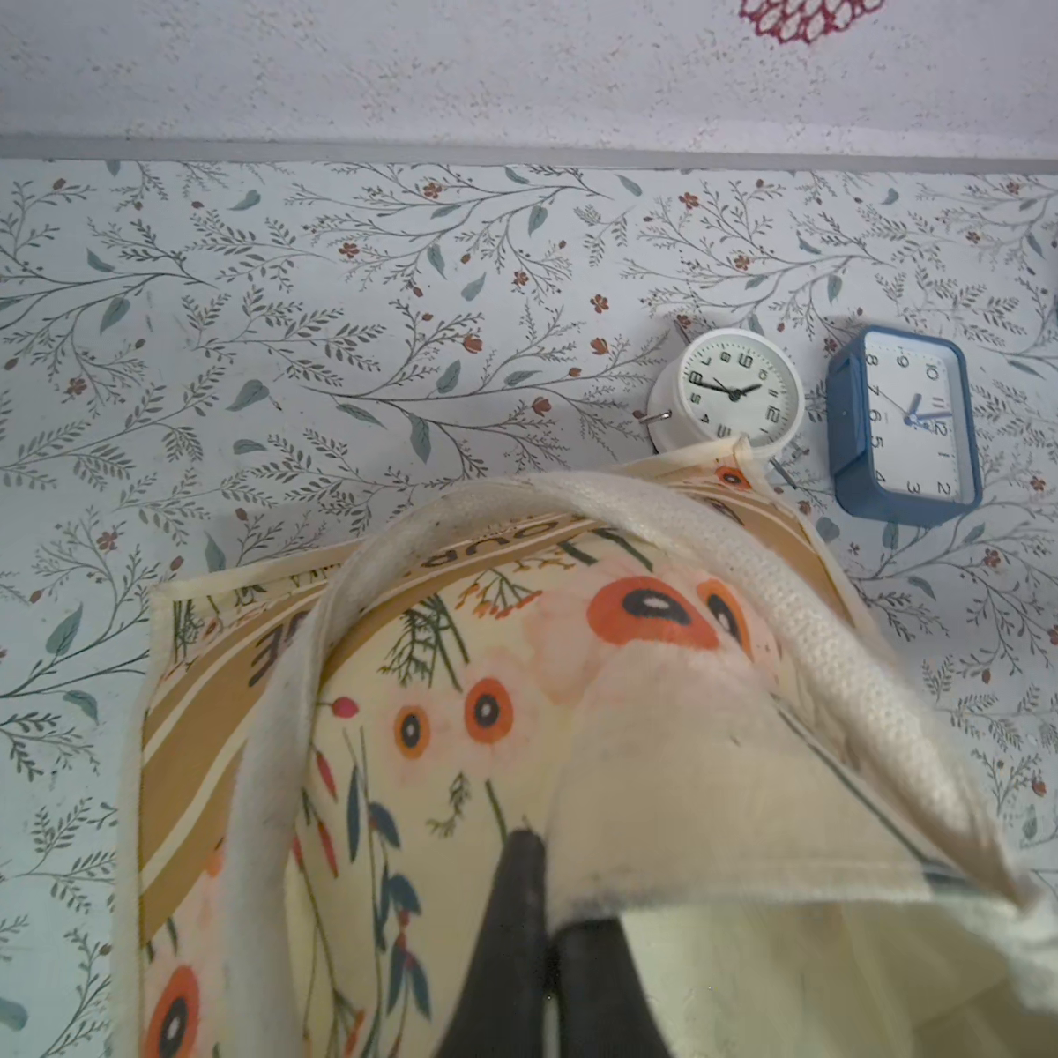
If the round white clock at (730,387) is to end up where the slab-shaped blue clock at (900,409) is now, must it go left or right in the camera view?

right

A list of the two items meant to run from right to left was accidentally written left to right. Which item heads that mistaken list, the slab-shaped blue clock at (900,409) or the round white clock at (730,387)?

the round white clock

